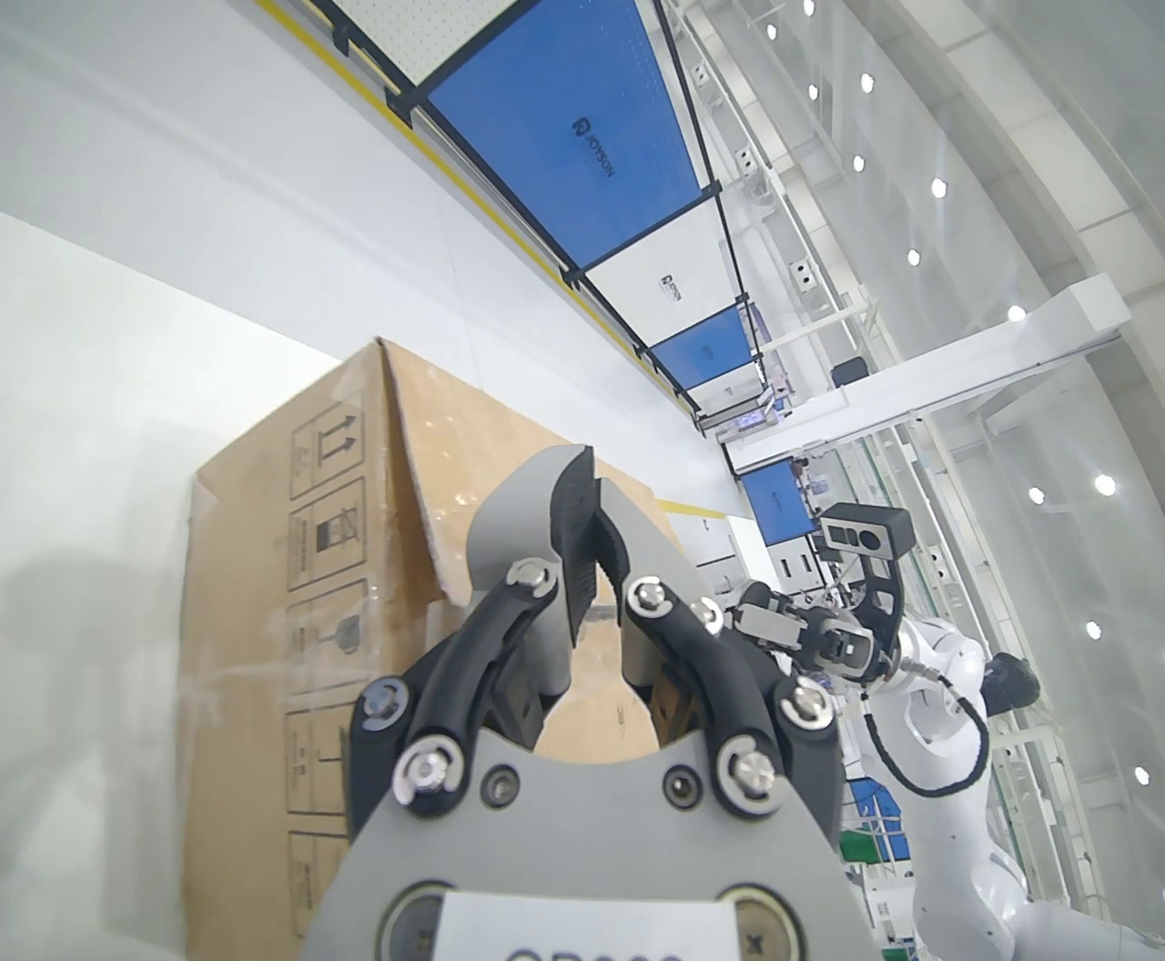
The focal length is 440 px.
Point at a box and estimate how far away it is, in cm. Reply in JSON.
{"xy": [272, 581], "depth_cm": 17.1}
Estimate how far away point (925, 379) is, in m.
5.25
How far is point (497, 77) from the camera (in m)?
1.78
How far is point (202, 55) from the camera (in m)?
0.97
